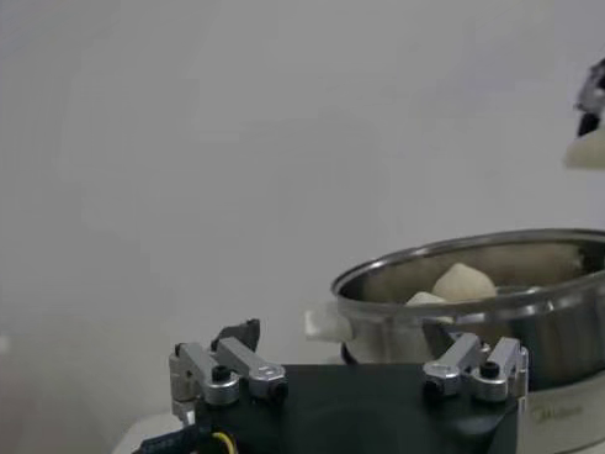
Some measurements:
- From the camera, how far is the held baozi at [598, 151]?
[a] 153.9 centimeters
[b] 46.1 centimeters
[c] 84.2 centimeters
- b
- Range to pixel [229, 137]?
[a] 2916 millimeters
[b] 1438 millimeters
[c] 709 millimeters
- c
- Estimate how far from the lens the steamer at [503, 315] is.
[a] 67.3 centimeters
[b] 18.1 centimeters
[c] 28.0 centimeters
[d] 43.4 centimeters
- c
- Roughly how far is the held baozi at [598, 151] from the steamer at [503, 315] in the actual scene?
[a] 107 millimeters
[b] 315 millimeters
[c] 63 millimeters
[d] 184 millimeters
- b
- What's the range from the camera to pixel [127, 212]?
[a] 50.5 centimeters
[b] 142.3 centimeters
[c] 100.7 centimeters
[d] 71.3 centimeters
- d
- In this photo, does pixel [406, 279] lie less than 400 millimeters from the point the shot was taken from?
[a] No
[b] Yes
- a
